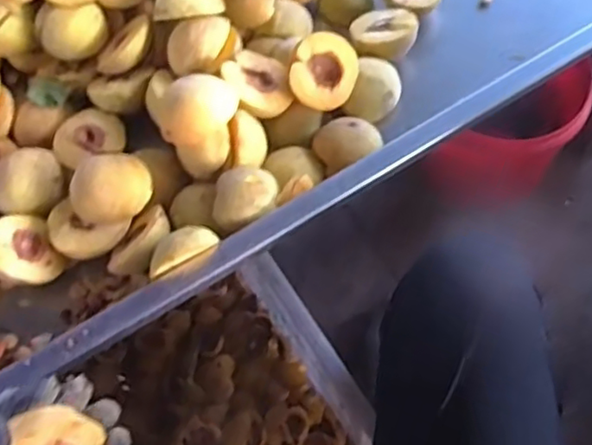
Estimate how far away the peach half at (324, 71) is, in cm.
59.9
